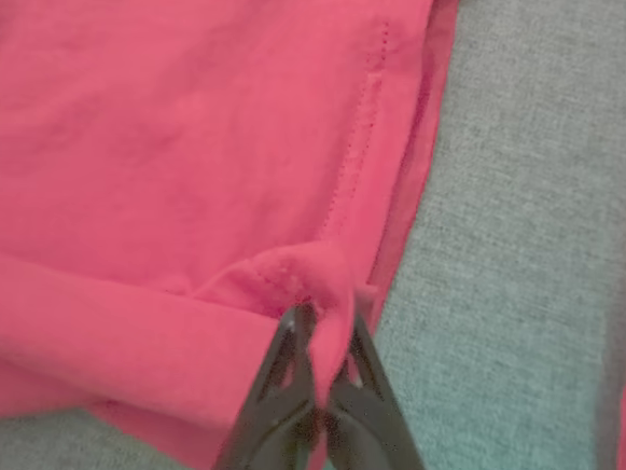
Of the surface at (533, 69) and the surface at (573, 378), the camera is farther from the surface at (533, 69).
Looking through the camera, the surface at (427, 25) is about 17.5 centimeters away.
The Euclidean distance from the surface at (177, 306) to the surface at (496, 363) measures 8.0 centimeters.
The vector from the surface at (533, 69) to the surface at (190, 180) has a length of 11.4 centimeters.
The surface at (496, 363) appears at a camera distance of 13.3 centimeters.
